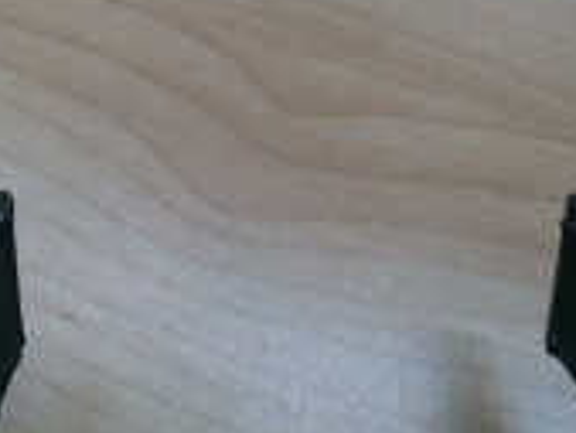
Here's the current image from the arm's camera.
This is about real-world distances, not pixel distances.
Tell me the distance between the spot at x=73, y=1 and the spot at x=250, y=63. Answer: 1.7 in
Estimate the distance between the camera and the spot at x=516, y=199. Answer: 5.5 in
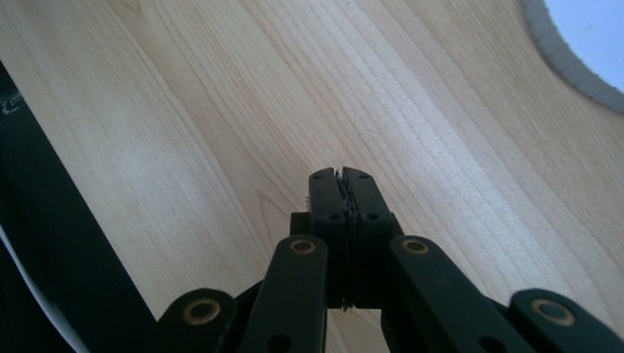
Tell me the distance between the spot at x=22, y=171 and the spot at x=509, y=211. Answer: 12.1 in
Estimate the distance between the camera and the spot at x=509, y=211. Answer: 6.7 in
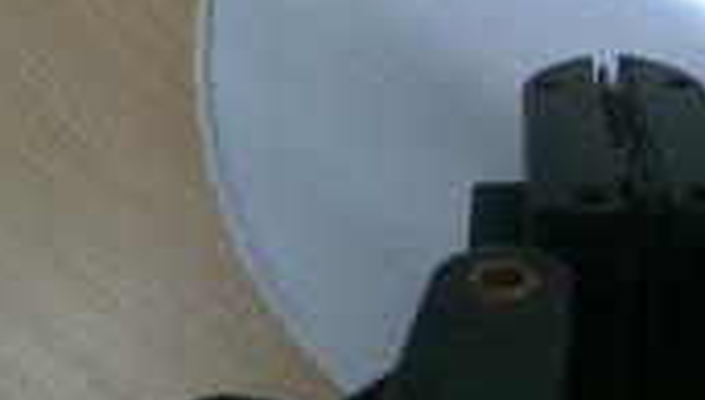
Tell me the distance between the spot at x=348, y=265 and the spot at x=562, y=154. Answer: 3.9 in
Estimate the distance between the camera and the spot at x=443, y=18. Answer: 6.9 in
